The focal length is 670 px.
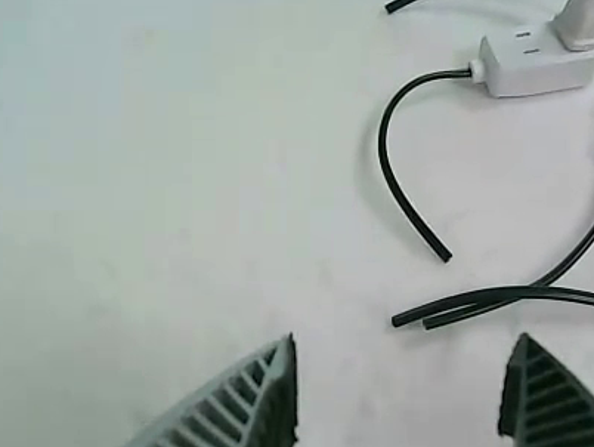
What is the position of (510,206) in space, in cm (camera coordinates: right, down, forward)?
(8.9, -0.7, 27.2)

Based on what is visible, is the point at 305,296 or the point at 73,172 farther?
the point at 73,172

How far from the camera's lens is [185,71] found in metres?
0.34

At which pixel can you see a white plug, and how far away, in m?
[581, 15], 0.283 m

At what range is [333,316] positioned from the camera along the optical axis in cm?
25.3

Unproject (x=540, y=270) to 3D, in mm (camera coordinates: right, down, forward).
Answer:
(94, 18, 254)

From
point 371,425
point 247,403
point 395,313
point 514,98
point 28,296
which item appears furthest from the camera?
point 514,98

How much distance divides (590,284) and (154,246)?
175 millimetres

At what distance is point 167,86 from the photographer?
339 mm

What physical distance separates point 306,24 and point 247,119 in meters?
0.07

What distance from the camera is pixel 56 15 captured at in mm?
383

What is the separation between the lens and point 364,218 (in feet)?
0.91

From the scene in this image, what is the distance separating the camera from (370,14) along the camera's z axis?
35.5 cm

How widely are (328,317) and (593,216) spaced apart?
0.12 m

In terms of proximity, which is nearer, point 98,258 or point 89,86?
point 98,258

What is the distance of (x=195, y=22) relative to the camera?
366 millimetres

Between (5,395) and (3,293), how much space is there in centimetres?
4.5

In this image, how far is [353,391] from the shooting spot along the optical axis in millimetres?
235
